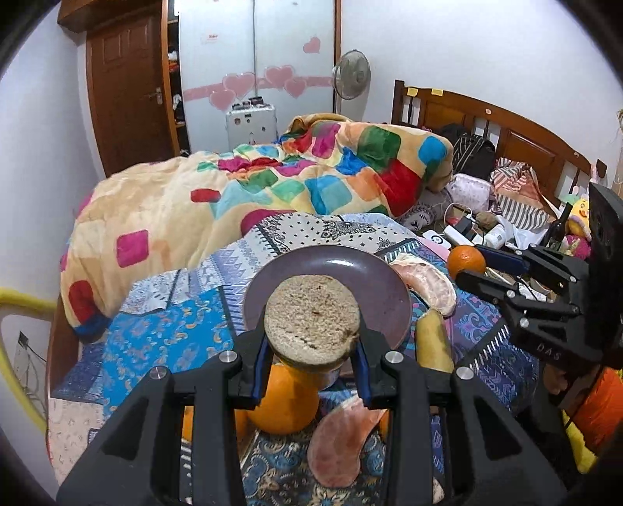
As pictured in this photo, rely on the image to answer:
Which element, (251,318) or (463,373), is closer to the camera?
(463,373)

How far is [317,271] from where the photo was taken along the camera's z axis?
32.2 cm

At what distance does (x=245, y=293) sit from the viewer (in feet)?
0.91

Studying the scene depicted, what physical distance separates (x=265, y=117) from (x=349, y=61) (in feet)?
2.50

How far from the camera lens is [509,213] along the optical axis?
721mm

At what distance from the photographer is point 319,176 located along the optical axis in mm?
666

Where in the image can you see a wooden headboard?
(506, 128)

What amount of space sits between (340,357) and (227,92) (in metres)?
2.09

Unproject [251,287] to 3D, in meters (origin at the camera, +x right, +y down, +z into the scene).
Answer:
(-0.075, 0.045, 0.288)

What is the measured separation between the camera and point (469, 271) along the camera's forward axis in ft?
0.50

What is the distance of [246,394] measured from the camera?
0.07m

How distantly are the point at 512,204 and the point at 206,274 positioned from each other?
108.5 centimetres

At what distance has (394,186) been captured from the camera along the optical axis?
646 millimetres

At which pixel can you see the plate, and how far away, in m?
[334, 268], 0.327 m

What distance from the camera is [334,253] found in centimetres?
33.9

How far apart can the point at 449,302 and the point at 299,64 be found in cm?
219.5

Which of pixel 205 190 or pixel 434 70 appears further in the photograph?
pixel 434 70

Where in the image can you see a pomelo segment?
(342, 440)

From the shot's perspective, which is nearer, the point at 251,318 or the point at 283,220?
the point at 251,318

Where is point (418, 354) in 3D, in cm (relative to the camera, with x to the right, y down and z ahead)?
(10.7, 10.4, 20.9)
